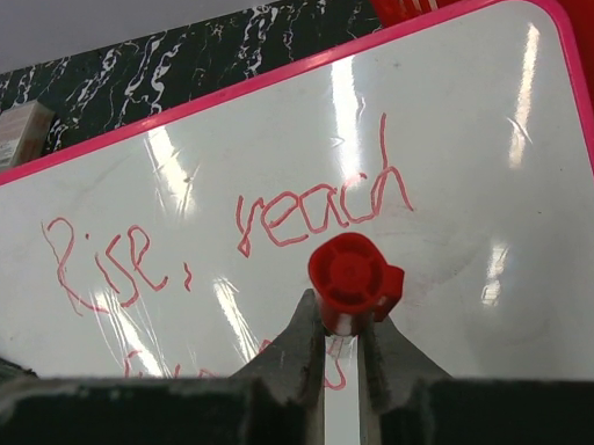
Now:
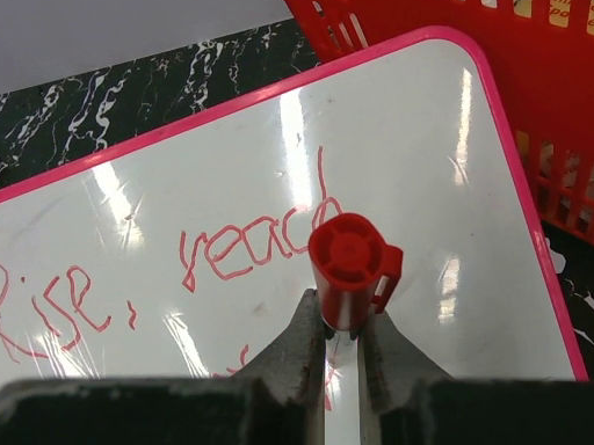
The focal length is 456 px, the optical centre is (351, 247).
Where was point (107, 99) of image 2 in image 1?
[162, 63]
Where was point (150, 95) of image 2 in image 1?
[204, 60]
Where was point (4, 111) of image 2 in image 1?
[65, 74]
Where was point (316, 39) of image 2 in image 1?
[380, 2]
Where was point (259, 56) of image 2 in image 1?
[314, 21]
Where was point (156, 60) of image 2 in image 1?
[210, 25]
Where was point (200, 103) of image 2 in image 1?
[253, 69]
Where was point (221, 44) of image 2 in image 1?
[275, 9]
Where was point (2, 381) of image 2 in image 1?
[66, 333]
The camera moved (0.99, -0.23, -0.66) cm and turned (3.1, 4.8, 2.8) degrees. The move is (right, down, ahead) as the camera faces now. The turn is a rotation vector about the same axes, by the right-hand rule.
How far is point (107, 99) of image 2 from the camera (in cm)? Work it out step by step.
Match in image 1: (162, 63)
Lens distortion: small
Corrected for the turn = (162, 63) rotated by (-3.1, -4.8, -2.8) degrees = (111, 95)
Shift in x = 111 - 107 = 4 px, too small to triangulate
Depth ≈ 57.5 cm
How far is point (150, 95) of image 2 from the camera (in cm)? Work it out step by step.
Match in image 1: (204, 60)
Lens distortion: small
Corrected for the turn = (204, 60) rotated by (-3.1, -4.8, -2.8) degrees = (155, 91)
Shift in x = 155 - 150 = 5 px, too small to triangulate
Depth ≈ 55.4 cm
